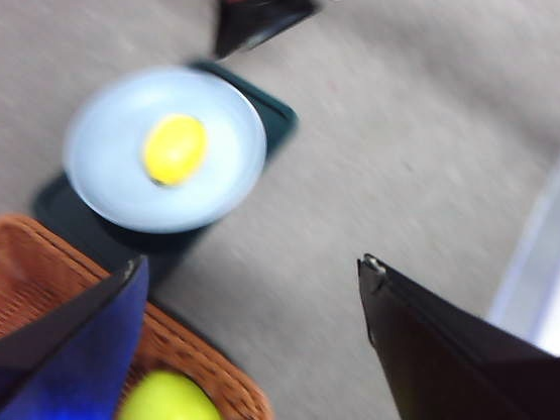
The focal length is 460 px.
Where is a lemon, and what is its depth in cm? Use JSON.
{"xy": [177, 142], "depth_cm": 44.3}
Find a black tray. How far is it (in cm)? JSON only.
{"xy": [109, 243], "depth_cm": 44.9}
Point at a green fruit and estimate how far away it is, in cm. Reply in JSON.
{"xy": [164, 395], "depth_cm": 6.6}
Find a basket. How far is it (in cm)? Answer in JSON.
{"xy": [12, 271], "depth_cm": 42.4}
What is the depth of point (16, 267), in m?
0.425
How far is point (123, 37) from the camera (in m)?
0.610
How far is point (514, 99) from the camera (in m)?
0.530
